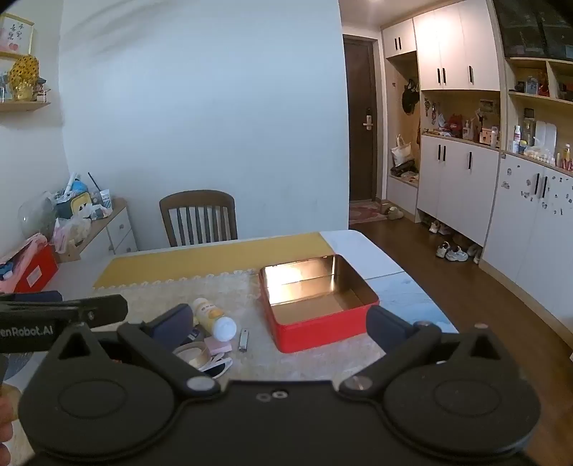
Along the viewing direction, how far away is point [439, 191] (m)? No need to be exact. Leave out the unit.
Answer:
2.2
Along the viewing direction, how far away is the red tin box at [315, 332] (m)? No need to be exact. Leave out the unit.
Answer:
0.4
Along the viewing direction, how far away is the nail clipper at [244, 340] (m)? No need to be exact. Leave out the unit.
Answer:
0.4
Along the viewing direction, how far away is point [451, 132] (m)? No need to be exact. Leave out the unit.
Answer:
2.1
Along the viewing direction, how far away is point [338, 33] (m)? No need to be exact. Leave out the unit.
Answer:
1.1
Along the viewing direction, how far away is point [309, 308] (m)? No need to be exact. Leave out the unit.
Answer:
0.5
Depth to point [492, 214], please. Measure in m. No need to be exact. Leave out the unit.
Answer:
1.6
